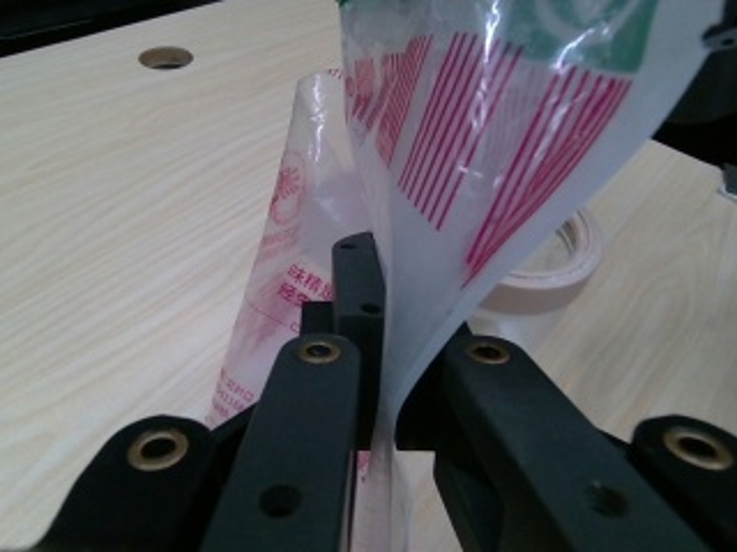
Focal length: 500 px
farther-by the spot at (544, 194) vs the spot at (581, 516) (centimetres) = 2.3
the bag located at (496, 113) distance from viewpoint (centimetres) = 7.3
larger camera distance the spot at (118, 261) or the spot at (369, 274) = spot at (118, 261)
